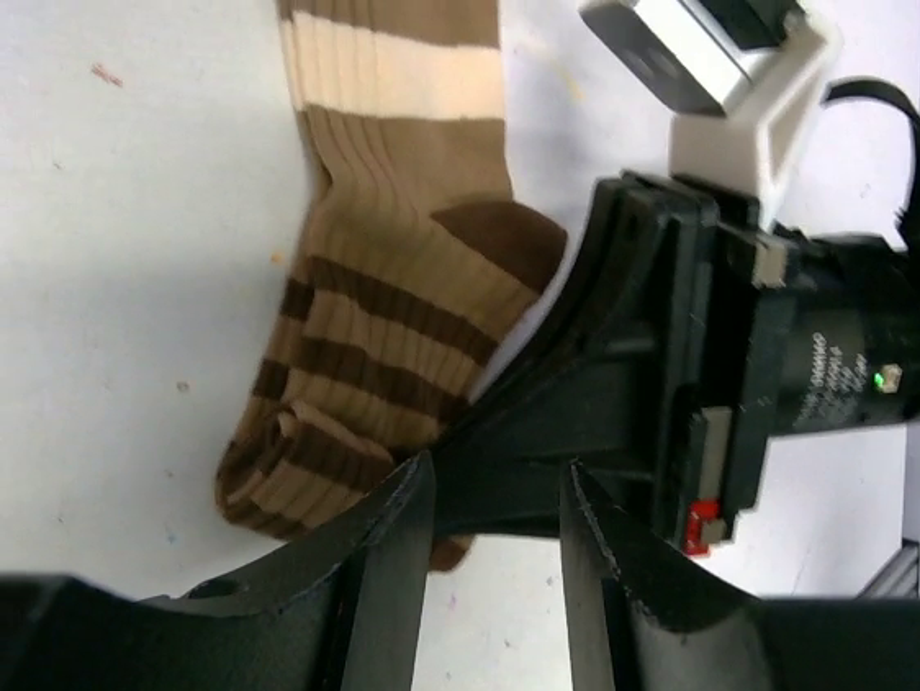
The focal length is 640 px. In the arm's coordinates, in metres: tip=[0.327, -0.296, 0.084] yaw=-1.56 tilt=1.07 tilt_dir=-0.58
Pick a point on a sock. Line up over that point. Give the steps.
Sock: pixel (393, 313)
Where the gripper would land: (368, 447)
Offset right in the image ≈ 0.012 m
Offset up in the image ≈ 0.040 m
Image right, in the arm's axes = (cos(yaw), sin(yaw)) = (cos(-1.56), sin(-1.56)) = (0.011, -1.000)
Image up, in the arm's axes = (-sin(yaw), cos(yaw)) = (1.000, 0.011)
Move = offset right × image right + offset up × image up = 0.012 × (0.011, -1.000) + 0.040 × (1.000, 0.011) = (0.040, -0.012) m
Goal = tip + move = (0.327, -0.296) + (0.040, -0.012) = (0.367, -0.308) m
Distance to move = √(0.040² + (-0.012)²) = 0.042 m
Lined up to begin with (within 0.02 m)? 0.042 ≥ 0.02, so no
